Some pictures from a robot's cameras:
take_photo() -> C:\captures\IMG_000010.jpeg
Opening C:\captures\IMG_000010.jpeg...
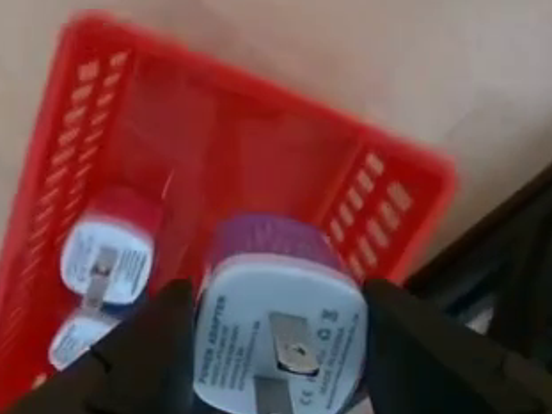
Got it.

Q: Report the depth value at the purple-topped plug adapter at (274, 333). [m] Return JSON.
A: {"estimate_m": 0.099}
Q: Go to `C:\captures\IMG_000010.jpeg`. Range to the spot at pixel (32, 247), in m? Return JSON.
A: {"estimate_m": 0.174}
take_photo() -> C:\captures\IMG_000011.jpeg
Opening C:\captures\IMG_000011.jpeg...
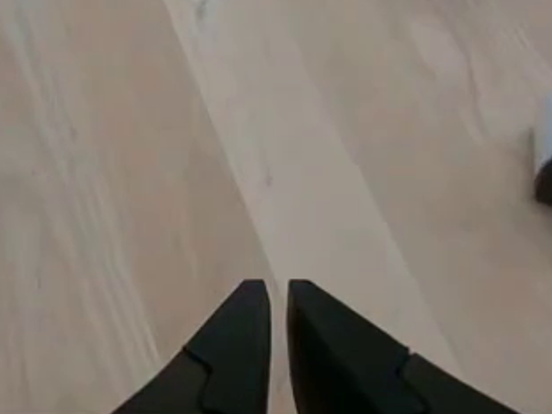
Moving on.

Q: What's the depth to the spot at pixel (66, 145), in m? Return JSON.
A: {"estimate_m": 0.229}
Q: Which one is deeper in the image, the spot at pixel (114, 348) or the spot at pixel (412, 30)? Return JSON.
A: {"estimate": "spot at pixel (412, 30)"}
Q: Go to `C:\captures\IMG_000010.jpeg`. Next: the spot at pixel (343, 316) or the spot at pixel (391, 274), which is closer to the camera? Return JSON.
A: {"estimate": "spot at pixel (343, 316)"}
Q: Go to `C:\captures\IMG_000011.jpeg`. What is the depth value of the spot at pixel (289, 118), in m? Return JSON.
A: {"estimate_m": 0.236}
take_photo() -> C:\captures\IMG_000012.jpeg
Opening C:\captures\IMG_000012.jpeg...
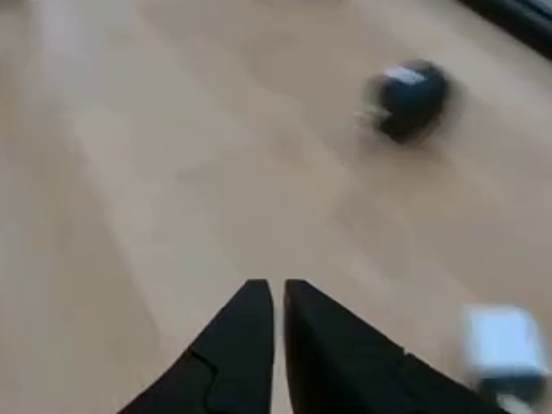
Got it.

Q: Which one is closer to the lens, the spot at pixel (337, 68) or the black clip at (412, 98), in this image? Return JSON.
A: {"estimate": "black clip at (412, 98)"}
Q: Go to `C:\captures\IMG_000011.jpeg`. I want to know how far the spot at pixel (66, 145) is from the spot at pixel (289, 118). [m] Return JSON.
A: {"estimate_m": 0.092}
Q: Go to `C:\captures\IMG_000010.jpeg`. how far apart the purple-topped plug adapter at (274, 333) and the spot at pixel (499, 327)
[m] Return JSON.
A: {"estimate_m": 0.136}
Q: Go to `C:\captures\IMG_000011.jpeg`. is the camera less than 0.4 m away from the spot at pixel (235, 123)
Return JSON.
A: {"estimate": true}
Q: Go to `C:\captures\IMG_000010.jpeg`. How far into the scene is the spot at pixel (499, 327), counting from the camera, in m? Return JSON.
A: {"estimate_m": 0.208}
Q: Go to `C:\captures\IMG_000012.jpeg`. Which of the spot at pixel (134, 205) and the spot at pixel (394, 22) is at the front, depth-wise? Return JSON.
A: {"estimate": "spot at pixel (134, 205)"}
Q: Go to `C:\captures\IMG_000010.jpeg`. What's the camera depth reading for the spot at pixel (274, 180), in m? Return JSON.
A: {"estimate_m": 0.220}
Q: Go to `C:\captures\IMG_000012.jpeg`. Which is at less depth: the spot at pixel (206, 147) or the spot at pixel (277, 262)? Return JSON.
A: {"estimate": "spot at pixel (277, 262)"}
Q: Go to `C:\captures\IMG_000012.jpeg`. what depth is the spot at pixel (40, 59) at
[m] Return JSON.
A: {"estimate_m": 0.429}
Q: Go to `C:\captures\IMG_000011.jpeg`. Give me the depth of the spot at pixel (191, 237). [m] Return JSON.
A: {"estimate_m": 0.214}
